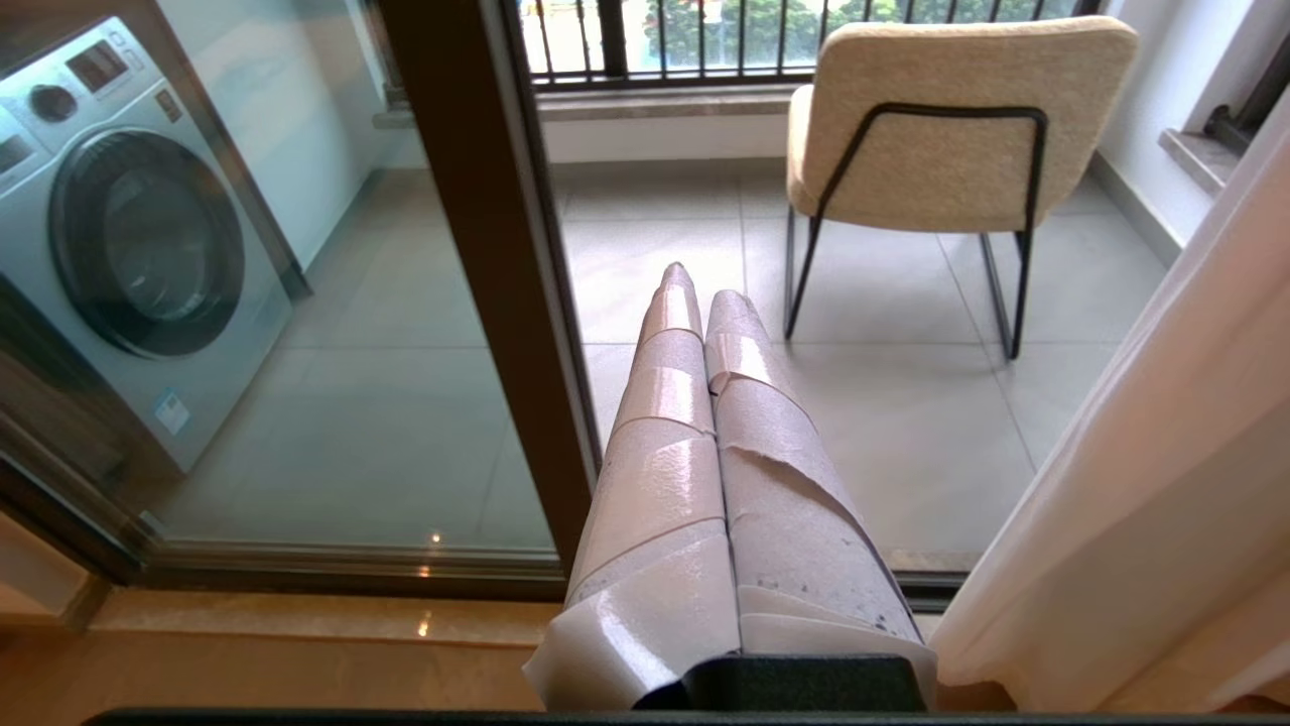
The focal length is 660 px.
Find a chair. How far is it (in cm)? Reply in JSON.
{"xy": [958, 122], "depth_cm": 121.3}
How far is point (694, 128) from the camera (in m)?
2.219
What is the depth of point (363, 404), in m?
0.870
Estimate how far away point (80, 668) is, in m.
1.203
